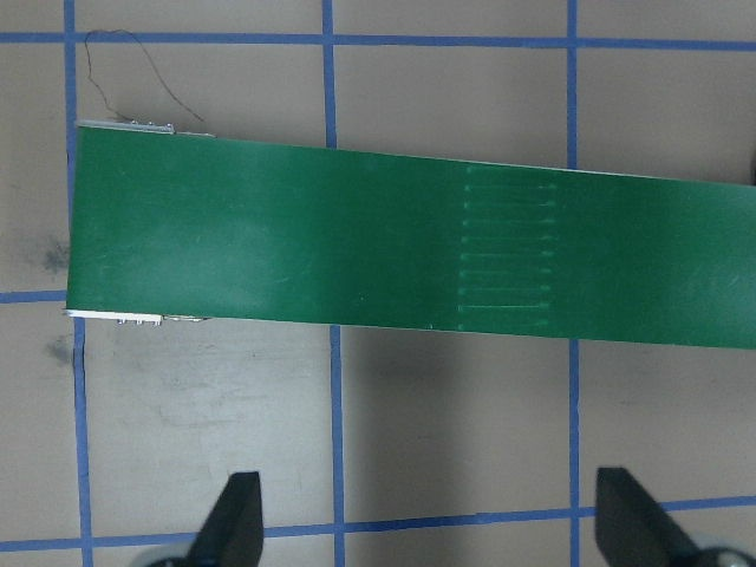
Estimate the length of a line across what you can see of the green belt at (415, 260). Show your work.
Real size ≈ 14.7 cm
Edge pixels: (411, 328), (422, 158)
Size in pixels = √((422 − 411)² + (328 − 158)²) = 170 px
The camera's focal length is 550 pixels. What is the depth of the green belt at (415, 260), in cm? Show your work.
Distance from the camera = focal length × real size / size in pixels = 550 × 14.7 / 170 = 47.6 cm
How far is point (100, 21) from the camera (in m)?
0.514
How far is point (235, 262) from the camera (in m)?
0.458
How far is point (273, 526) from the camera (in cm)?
53.6
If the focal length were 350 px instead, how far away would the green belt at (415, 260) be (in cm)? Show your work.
Distance from the camera = focal length × real size / size in pixels = 350 × 14.7 / 170 = 30.3 cm
